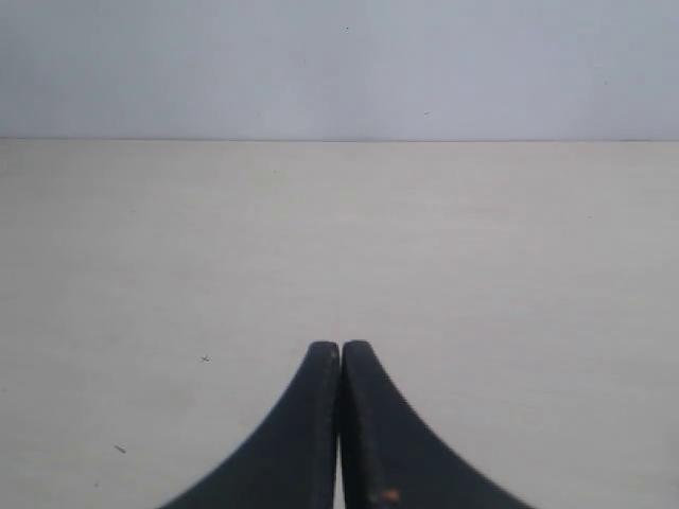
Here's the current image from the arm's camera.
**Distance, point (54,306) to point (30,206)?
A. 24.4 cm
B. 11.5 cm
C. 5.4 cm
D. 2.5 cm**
A

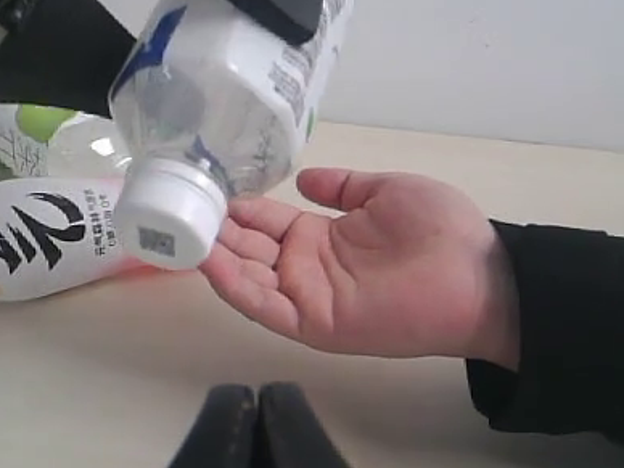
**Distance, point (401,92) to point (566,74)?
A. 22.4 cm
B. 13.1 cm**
B

